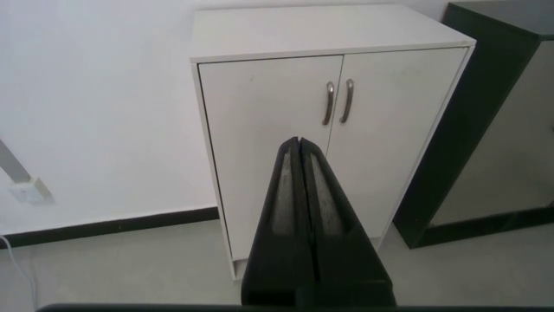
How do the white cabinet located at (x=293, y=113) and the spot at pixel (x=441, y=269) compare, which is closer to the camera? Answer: Between the white cabinet located at (x=293, y=113) and the spot at pixel (x=441, y=269), the one closer to the camera is the white cabinet located at (x=293, y=113).
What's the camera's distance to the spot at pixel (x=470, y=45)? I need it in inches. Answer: The z-distance from the camera to the spot at pixel (x=470, y=45) is 21.7 inches.
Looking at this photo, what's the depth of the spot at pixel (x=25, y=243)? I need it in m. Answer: Looking through the camera, the spot at pixel (x=25, y=243) is about 1.009 meters away.
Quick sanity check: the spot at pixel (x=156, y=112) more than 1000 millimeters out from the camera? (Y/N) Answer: N
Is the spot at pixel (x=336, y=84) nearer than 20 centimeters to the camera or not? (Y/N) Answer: N
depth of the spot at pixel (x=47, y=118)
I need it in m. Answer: In this image, the depth of the spot at pixel (x=47, y=118) is roughly 0.736 meters.
